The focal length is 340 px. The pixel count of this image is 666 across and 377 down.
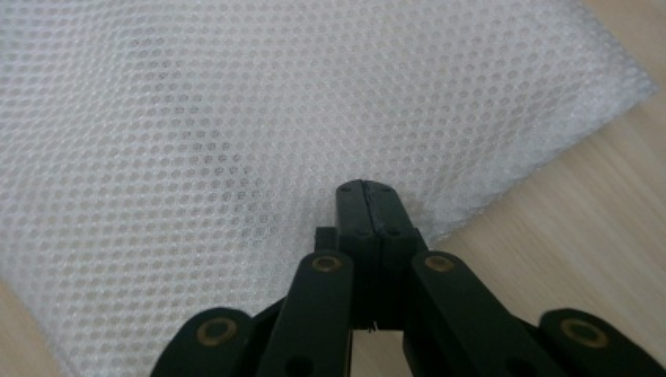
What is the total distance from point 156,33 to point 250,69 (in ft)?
0.119

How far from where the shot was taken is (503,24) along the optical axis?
0.112 m

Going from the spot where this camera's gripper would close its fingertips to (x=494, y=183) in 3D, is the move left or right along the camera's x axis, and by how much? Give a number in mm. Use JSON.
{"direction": "right", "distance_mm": 43}

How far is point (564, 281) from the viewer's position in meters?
0.105

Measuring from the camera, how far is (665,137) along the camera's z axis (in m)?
0.105

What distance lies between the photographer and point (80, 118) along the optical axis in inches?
4.86

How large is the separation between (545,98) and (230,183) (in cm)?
10.6

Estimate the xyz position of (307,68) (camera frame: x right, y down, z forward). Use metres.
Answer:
(-0.009, -0.043, 0.121)

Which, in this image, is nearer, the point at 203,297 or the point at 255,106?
the point at 203,297

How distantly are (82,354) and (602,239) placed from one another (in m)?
0.174

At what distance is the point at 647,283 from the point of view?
0.104 m

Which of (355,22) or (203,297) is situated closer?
(203,297)

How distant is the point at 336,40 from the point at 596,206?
100 mm

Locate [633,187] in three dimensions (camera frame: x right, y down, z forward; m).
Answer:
(0.094, -0.001, 0.105)

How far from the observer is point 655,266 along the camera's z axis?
0.104 m

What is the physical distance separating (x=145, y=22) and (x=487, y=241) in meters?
0.140

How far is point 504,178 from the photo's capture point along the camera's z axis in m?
0.109

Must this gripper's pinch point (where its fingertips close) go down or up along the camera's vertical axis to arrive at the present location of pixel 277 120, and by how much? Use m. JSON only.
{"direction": "up", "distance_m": 0.033}

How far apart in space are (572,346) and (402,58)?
96 mm

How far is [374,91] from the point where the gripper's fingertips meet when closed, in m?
0.044

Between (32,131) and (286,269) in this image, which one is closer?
(286,269)

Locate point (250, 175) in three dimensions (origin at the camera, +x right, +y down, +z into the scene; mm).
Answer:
(-26, -5, 110)

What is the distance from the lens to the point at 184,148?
11.8cm

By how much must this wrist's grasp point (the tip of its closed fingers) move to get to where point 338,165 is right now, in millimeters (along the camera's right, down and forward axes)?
(-7, -15, -11)

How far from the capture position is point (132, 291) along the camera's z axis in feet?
0.368
